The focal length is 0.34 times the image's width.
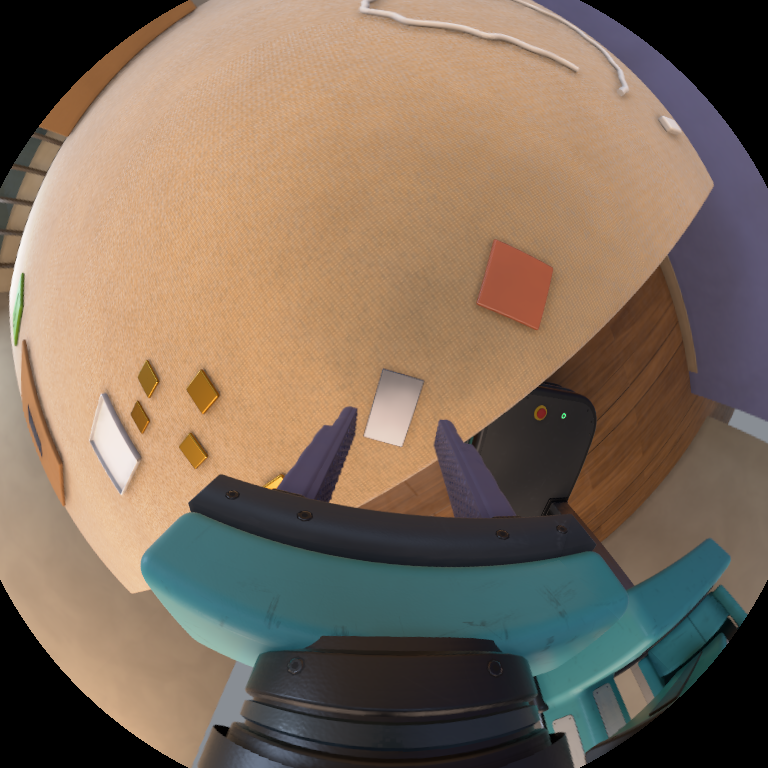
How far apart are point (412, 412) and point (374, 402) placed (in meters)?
0.037

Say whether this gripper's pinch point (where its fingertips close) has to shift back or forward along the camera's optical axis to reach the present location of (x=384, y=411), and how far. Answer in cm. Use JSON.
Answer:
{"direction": "forward", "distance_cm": 3.8}

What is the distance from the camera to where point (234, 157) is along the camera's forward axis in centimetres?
19.1

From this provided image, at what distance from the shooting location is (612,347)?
0.889 meters

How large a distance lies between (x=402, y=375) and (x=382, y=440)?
0.067 metres

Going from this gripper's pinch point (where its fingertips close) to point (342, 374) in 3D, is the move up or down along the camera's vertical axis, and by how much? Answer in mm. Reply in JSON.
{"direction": "up", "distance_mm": 44}

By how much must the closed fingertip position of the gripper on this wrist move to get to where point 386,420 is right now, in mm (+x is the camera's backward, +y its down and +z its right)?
(-39, 0, -8)

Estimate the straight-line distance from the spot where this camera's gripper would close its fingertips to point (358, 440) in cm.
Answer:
6.3

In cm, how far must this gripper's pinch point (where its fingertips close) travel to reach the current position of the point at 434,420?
5.5

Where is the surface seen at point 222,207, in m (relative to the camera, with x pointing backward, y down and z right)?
(-0.206, -0.200, -0.183)

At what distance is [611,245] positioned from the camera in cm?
19.3

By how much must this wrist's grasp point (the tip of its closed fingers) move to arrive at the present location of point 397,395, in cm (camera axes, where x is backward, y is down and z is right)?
(-3.4, -2.4, 0.2)

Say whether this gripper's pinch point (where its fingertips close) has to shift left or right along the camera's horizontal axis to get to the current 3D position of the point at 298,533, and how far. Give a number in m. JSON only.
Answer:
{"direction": "left", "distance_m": 0.032}

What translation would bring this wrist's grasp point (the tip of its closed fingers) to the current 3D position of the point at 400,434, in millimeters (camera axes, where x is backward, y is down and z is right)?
(-42, 14, 6)

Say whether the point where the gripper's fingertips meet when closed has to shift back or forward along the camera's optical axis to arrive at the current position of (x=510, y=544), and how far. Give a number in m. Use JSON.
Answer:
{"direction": "back", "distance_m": 0.146}

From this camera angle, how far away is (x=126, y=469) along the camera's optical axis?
0.959 ft

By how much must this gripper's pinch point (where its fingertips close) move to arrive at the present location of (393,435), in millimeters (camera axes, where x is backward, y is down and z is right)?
(-42, 15, -1)

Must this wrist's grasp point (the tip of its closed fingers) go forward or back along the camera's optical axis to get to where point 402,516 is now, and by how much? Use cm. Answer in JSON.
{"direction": "back", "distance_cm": 13.4}

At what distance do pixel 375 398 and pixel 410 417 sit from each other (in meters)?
0.038

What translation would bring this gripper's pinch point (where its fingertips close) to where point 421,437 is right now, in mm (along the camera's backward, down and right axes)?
(-44, 18, 27)
